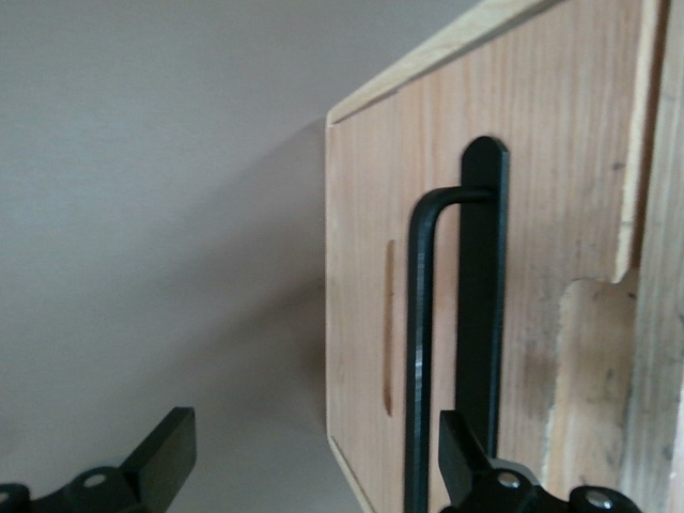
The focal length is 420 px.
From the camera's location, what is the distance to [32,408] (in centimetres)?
33.7

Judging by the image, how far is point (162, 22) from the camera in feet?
1.09

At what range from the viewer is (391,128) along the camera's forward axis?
0.26m

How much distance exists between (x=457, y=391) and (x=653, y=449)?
80mm

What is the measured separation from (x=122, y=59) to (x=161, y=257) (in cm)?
16.1

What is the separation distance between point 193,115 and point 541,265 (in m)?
0.31

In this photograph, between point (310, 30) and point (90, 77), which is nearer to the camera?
point (90, 77)

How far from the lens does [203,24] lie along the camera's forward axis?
0.34 m

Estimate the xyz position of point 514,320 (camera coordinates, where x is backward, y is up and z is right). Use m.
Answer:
(-0.165, -0.023, 0.068)

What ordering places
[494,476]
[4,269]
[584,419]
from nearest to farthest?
[494,476]
[584,419]
[4,269]

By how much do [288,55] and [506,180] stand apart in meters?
0.28

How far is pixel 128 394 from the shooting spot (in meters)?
0.36

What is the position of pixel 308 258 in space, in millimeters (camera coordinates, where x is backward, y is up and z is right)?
(-402, 4, -35)

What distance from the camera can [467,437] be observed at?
124 mm

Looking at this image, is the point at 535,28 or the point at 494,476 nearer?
the point at 494,476

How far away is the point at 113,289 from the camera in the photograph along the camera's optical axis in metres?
0.35

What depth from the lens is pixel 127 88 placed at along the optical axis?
1.086 ft

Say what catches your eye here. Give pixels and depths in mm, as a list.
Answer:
- handle bar (418, 354): 170 mm
- top drawer (556, 160): 143 mm
